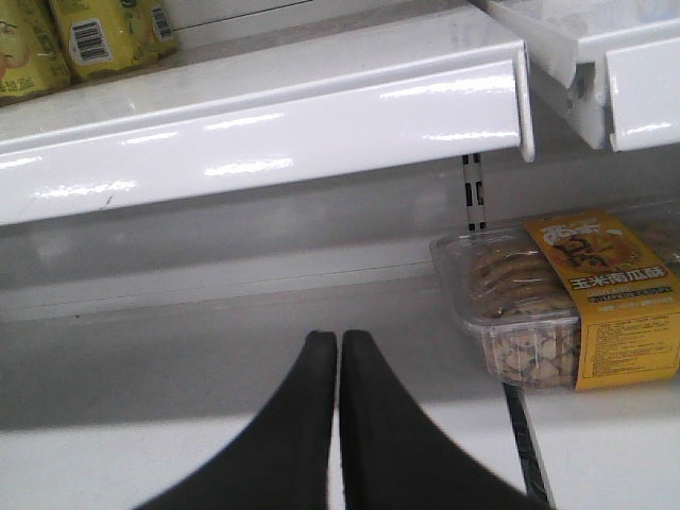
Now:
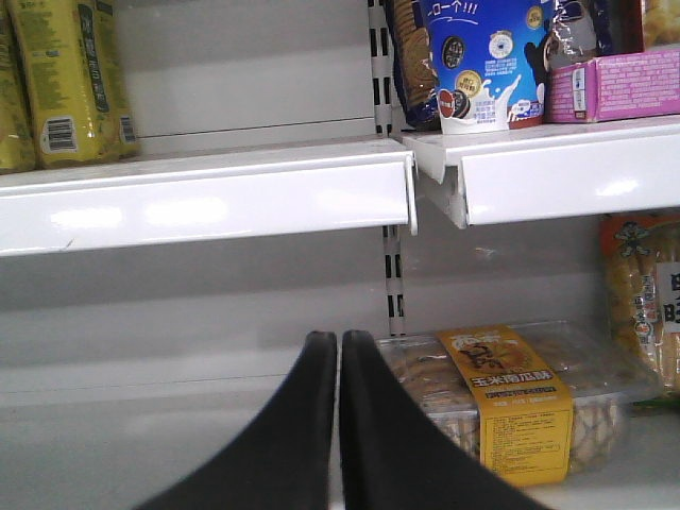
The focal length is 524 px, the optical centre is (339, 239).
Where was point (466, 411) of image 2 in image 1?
[565, 318]
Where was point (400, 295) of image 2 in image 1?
[478, 182]
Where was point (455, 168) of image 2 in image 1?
[591, 65]
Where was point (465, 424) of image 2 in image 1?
[564, 330]
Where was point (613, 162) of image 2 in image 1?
out of view
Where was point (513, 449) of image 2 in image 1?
[618, 352]
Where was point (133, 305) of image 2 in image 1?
[199, 212]
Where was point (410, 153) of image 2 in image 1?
[521, 44]
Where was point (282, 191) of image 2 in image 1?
[352, 117]
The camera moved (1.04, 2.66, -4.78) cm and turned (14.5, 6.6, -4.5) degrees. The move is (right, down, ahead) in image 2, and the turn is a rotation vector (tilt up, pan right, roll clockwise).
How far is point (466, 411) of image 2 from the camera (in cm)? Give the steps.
In image 1: (565, 318)
Lens distortion: small
Without the rotation = (565, 318) rotated by (-14.5, -6.6, 4.5) degrees = (498, 472)
Parallax in y = 472 - 411 = 61 px
Pixels from centre = 472 - 239 = 233 px
Depth = (focal length * move down - pixels from centre * move ahead) / parallax = (524 * 2.66 - 233 * (-4.78)) / 61 = (1393.84 - (-1113.74)) / 61 = 2507.58 / 61 = 41.1 cm
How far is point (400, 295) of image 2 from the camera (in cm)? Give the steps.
In image 1: (478, 182)
Lens distortion: small
Without the rotation = (478, 182) rotated by (-14.5, -6.6, 4.5) degrees = (414, 324)
Parallax in y = 324 - 295 = 29 px
Pixels from centre = 324 - 239 = 85 px
Depth = (focal length * move down - pixels from centre * move ahead) / parallax = (524 * 2.66 - 85 * (-4.78)) / 29 = (1393.84 - (-406.3)) / 29 = 1800.14 / 29 = 62.1 cm
